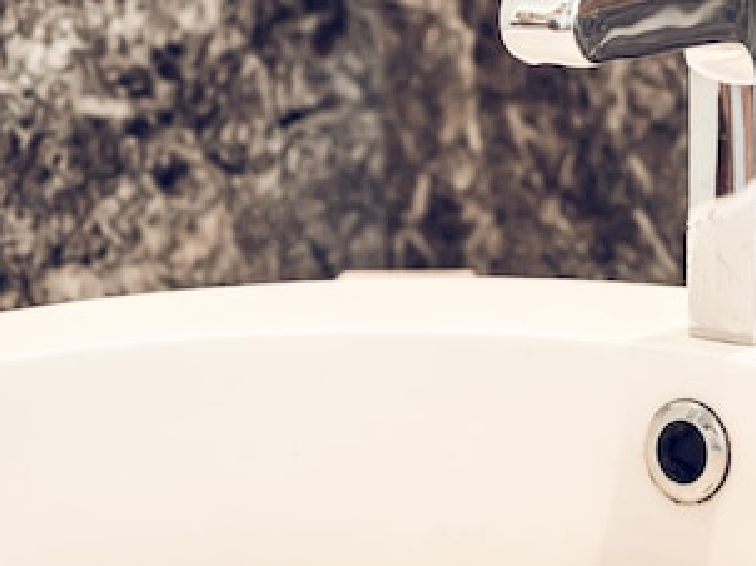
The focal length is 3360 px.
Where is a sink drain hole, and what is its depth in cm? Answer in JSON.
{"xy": [687, 452], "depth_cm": 103.8}
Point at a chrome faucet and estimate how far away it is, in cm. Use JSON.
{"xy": [727, 43], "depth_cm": 103.8}
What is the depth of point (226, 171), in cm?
130.2
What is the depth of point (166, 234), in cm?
128.0
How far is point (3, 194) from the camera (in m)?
1.217
